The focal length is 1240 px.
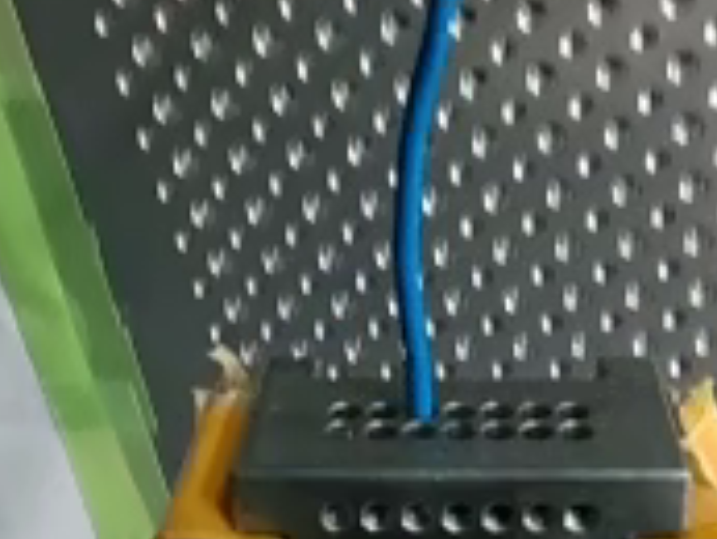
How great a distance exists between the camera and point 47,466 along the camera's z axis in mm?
517

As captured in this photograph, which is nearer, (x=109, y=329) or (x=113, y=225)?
(x=113, y=225)

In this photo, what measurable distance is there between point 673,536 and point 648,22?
25.1 cm

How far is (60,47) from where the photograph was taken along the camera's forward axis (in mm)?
394

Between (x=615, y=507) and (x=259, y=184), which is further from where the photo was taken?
(x=259, y=184)

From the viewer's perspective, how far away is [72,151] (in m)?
0.416

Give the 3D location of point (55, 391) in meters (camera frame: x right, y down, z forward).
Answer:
(-0.115, 0.047, 0.486)

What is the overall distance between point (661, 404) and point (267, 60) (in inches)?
10.74

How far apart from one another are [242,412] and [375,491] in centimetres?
2.3

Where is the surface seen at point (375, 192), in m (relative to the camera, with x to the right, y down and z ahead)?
(0.005, -0.025, 0.400)

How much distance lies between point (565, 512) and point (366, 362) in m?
0.327

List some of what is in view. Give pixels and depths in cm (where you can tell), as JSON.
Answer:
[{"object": "cable", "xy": [420, 126]}, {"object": "dark connector block", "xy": [466, 454], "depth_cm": 11.5}]

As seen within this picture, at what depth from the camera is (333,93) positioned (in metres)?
0.379

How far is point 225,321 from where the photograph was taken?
444 mm

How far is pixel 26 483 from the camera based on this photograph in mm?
527

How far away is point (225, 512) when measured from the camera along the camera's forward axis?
0.391ft

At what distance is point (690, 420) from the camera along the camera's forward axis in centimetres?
12.5

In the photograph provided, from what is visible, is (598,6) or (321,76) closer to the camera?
(598,6)
